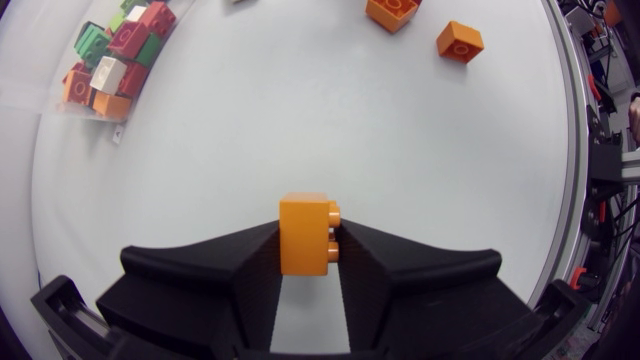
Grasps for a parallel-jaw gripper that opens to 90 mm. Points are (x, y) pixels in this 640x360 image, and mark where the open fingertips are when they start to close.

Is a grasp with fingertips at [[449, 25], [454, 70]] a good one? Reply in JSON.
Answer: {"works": true}

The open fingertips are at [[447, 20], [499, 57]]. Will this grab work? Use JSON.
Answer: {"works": false, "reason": "misses"}

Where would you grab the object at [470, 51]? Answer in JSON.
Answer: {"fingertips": [[425, 24], [483, 60]]}

